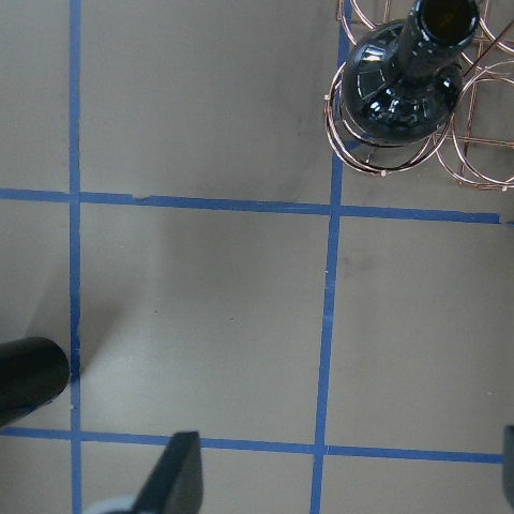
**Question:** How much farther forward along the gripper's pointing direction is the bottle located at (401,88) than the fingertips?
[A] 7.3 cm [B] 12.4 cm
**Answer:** [B]

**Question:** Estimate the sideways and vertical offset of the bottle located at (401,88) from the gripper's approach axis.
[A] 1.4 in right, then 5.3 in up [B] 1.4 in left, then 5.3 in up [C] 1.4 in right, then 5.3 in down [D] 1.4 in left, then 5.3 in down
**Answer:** [A]

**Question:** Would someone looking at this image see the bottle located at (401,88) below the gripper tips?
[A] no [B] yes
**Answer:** [A]

